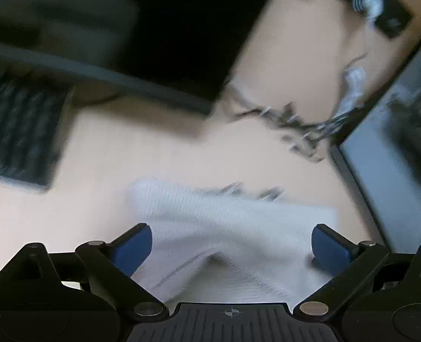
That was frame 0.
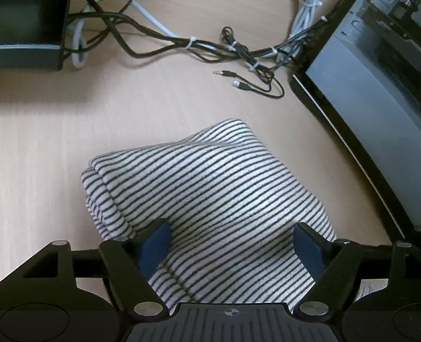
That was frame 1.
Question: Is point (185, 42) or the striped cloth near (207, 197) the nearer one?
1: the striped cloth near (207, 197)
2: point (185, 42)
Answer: 1

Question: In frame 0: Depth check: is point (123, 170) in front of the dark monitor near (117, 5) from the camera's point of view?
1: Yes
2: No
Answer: 2

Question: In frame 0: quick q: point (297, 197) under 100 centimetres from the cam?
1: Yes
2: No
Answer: 1

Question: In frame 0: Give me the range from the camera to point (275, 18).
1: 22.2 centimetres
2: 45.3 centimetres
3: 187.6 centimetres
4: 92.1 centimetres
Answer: 2

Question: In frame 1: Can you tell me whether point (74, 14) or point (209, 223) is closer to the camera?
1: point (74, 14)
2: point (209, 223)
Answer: 2

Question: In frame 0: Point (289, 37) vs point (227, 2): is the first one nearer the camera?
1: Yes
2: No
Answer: 2

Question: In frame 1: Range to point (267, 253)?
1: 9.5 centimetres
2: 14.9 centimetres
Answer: 2

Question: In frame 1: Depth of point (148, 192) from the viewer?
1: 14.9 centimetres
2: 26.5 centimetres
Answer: 1

